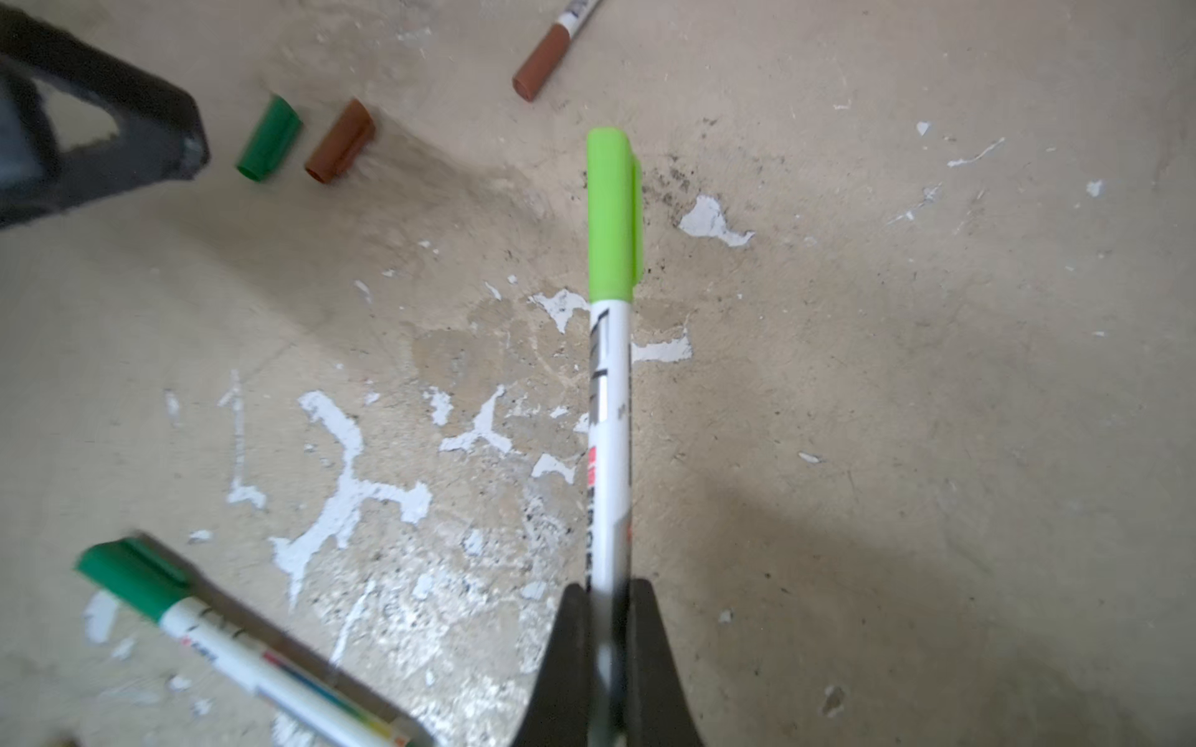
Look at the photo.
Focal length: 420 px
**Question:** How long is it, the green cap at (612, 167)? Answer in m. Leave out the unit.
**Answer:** 0.040

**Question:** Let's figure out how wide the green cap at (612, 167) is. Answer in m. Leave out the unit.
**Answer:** 0.014

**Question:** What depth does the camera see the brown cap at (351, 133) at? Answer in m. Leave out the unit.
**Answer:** 0.204

